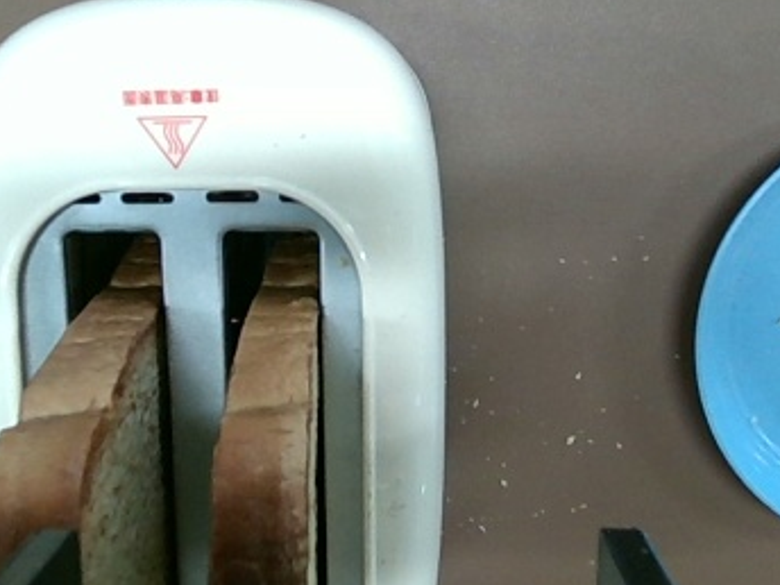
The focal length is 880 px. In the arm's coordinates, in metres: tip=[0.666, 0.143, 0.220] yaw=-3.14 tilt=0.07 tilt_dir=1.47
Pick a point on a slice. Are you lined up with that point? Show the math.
Slice: at (261, 556)
Going straight down, the gripper lands at: (361, 412)
Error right in the picture ≈ -0.014 m
Error up in the picture ≈ 0.001 m
Picture right, in the arm's axes = (cos(yaw), sin(yaw)) = (cos(-3.14), sin(-3.14)) = (-1.000, -0.002)
Picture up, in the arm's axes = (-sin(yaw), cos(yaw)) = (0.002, -1.000)
Move = error right · picture right + error up · picture up = -0.014 · (-1.000, -0.002) + 0.001 · (0.002, -1.000) = (0.014, -0.001) m
New position = tip + move = (0.666, 0.143) + (0.014, -0.001) = (0.680, 0.142) m
Length of the move = √(0.014² + (-0.001)²) = 0.014 m
Lined up (within 0.02 m)? 0.014 < 0.02, so yes
